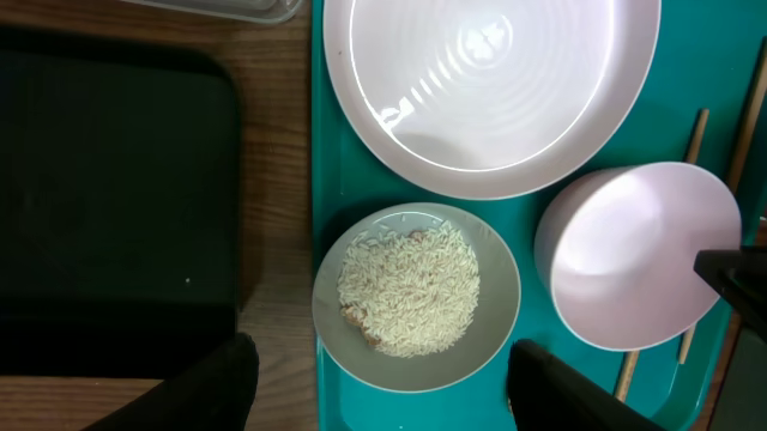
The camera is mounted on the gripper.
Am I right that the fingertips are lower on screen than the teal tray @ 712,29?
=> Yes.
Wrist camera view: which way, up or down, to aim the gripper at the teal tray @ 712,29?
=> The answer is up.
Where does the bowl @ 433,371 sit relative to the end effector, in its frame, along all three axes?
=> Approximately 1.2 in to the right, 4.9 in down and 4.3 in forward.
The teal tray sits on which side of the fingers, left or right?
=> From what I can see, right.
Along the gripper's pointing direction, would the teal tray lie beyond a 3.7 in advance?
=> yes
